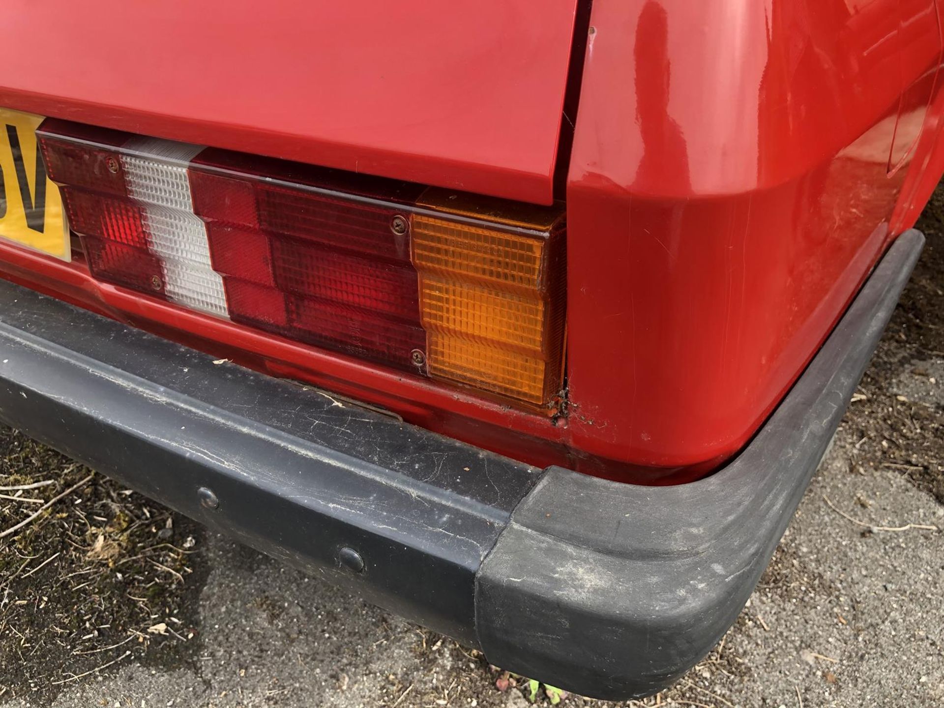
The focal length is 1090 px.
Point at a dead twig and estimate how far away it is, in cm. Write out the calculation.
Position in the image: (878, 527)
Endpoints: (823, 499), (938, 531)
Size in pixels = √((938 − 823)² + (531 − 499)²) = 119 px
True size ≈ 11.6 cm
Depth = focal length × true size / size in pixels = 1090 × 11.6 / 119 = 106.3 cm
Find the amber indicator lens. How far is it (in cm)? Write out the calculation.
Position in the image: (492, 297)
Endpoints: (448, 195), (528, 403)
Size in pixels = √((528 − 448)² + (403 − 195)²) = 223 px
True size ≈ 13.1 cm
Depth = focal length × true size / size in pixels = 1090 × 13.1 / 223 = 64.0 cm
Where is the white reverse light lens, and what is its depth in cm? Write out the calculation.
Position in the image: (173, 221)
Endpoints: (144, 138), (207, 311)
Size in pixels = √((207 − 144)² + (311 − 138)²) = 184 px
True size ≈ 12.5 cm
Depth = focal length × true size / size in pixels = 1090 × 12.5 / 184 = 74.0 cm
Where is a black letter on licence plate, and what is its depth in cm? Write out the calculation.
Position in the image: (21, 178)
Endpoints: (15, 126), (42, 231)
Size in pixels = √((42 − 15)² + (231 − 126)²) = 108 px
True size ≈ 8.2 cm
Depth = focal length × true size / size in pixels = 1090 × 8.2 / 108 = 82.8 cm
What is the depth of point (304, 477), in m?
0.696
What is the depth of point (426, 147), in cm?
60.8
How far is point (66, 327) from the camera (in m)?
0.836
